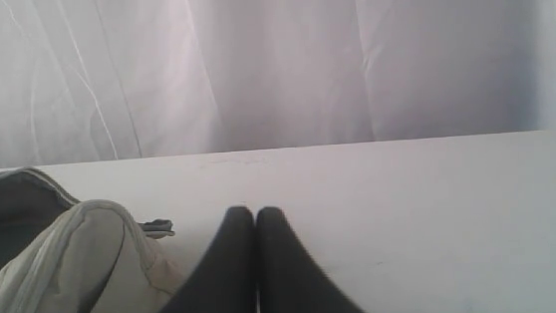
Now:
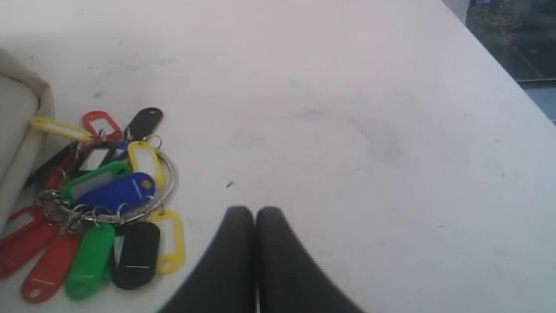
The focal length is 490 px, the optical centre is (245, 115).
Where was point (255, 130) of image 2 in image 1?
out of view
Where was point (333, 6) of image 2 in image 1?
[500, 196]
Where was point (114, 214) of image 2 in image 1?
out of view
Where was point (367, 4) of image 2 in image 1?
[540, 194]
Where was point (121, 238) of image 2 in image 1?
out of view
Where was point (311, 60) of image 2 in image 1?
[486, 277]
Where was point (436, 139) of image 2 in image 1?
out of view
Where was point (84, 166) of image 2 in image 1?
out of view
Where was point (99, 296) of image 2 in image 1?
out of view
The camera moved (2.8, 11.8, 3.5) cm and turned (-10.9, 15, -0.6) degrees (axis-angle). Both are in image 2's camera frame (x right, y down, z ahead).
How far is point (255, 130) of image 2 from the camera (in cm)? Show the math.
In image 1: out of view, so can't triangulate
Depth ≈ 41.5 cm
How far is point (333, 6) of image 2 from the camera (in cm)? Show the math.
In image 1: (500, 196)
Lens distortion: small
Without the rotation = (500, 196) rotated by (10.9, -15, 0.6) degrees = (351, 100)
Disparity in y = 100 − 6 = 94 px
Pixels from centre = 100 − 115 = -15 px
Depth = (focal length × move down − pixels from centre × move ahead) / disparity = (490 × 11.8 − (-15) × 3.5) / 94 = (5782 − (-52.5)) / 94 = 5834.5 / 94 = 62.1 cm
